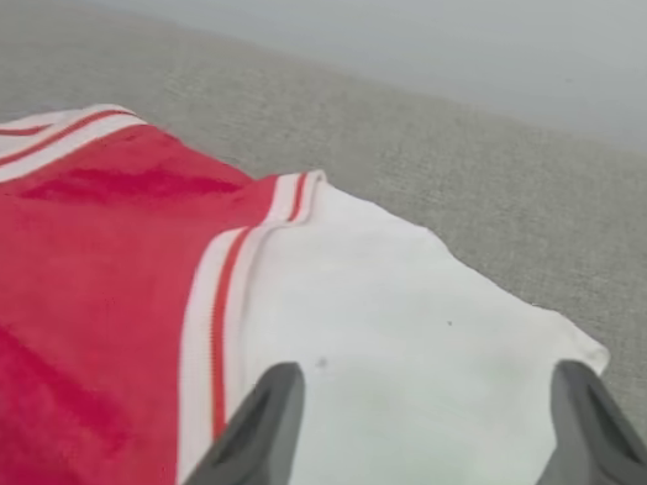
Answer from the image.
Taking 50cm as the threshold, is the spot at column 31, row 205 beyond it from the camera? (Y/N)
N
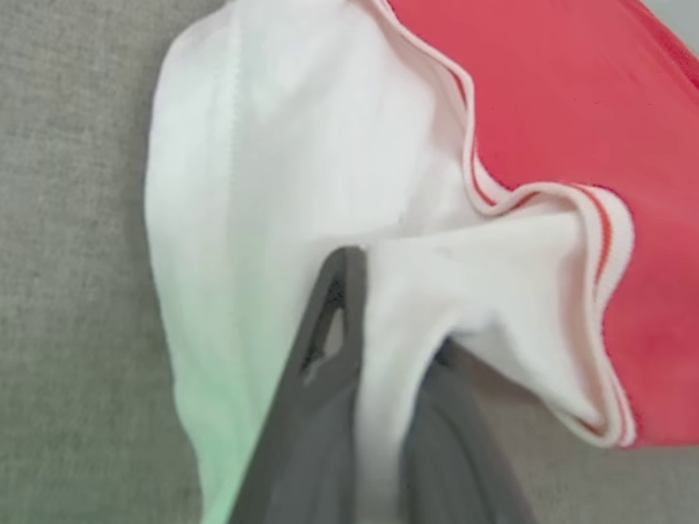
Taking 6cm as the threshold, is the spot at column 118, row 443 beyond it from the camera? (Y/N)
Y
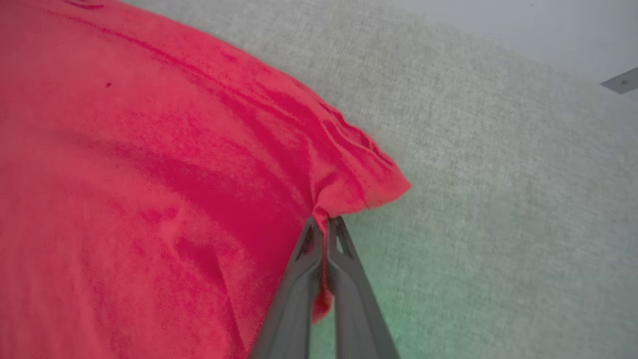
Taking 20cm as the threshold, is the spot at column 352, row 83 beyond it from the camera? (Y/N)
N
